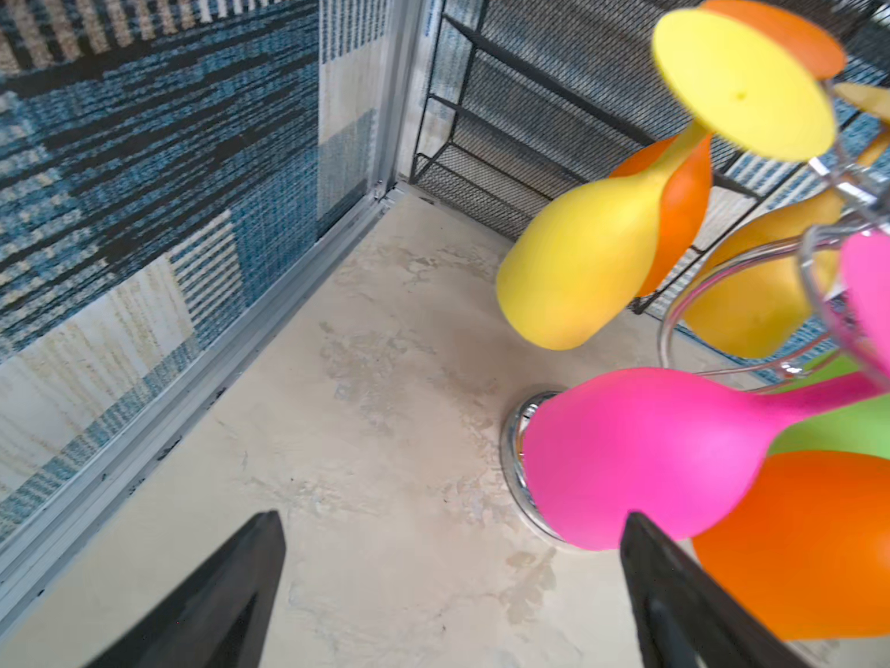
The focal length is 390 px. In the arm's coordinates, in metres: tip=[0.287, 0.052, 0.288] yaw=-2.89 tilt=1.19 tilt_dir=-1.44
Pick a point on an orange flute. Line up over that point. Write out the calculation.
Orange flute: at (857, 544)
Going straight down, the gripper lands at: (350, 624)
Error right in the picture ~ 0.193 m
Error up in the picture ~ 0.014 m
Picture right, in the arm's axes = (cos(yaw), sin(yaw)) = (cos(-2.89), sin(-2.89)) = (-0.969, -0.249)
Picture up, in the arm's axes = (-sin(yaw), cos(yaw)) = (0.249, -0.969)
Move = error right * picture right + error up * picture up = 0.193 * (-0.969, -0.249) + 0.014 * (0.249, -0.969) = (-0.184, -0.062) m
Goal = tip + move = (0.287, 0.052) + (-0.184, -0.062) = (0.103, -0.010) m
Distance to move = sqrt((-0.184)**2 + (-0.062)**2) = 0.194 m
Already lined up (within 0.02 m)? 0.194 >= 0.02, so no
